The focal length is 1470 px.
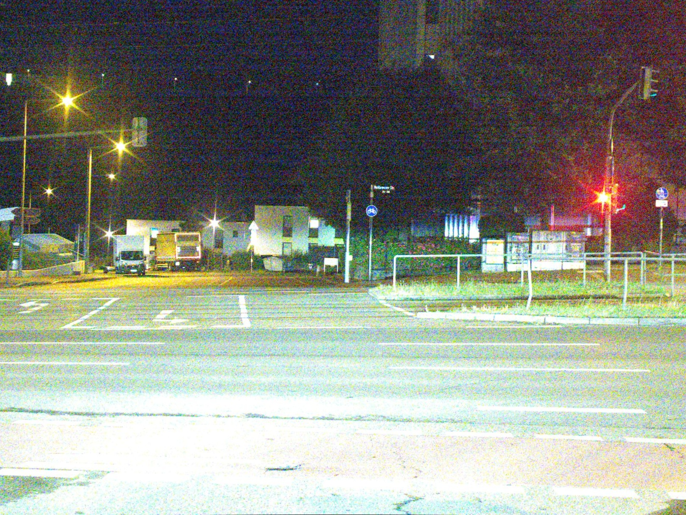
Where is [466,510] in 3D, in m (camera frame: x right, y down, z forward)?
(0.72, 1.46, 8.54)

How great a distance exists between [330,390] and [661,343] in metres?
7.12

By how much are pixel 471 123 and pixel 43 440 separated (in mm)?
42855

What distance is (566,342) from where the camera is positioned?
20.7m

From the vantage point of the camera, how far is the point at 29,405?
43.2 ft

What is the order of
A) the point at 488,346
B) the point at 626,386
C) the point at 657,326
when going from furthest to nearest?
1. the point at 657,326
2. the point at 488,346
3. the point at 626,386

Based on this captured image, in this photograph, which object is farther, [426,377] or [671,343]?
[671,343]

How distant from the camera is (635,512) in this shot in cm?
869

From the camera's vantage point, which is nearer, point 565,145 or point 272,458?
point 272,458

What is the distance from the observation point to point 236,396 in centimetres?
1411

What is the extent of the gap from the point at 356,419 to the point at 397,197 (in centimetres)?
4633

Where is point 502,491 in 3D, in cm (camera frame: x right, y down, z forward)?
(100, 146, 925)

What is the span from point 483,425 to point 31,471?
14.3 feet

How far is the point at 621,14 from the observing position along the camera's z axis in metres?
57.6

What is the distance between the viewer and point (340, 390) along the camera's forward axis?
14.9m

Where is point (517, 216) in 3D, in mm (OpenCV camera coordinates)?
(7276, -1676, 61464)

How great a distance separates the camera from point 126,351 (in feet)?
62.3

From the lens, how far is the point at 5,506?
8346mm

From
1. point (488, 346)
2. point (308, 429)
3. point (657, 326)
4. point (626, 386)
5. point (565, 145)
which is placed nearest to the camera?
point (308, 429)

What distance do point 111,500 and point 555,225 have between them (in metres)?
46.7

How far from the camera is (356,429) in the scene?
1203 centimetres

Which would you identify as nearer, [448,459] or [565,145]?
[448,459]

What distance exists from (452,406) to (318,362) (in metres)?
4.21
